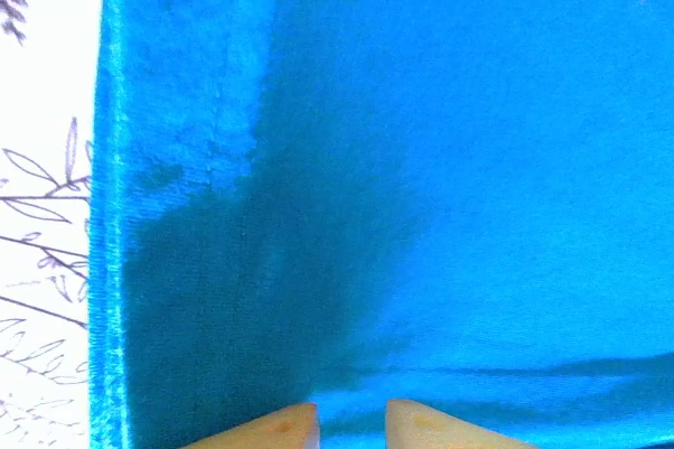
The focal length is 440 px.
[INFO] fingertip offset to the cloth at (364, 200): right by 0.1 inches, up by 1.8 inches, forward by 0.4 inches
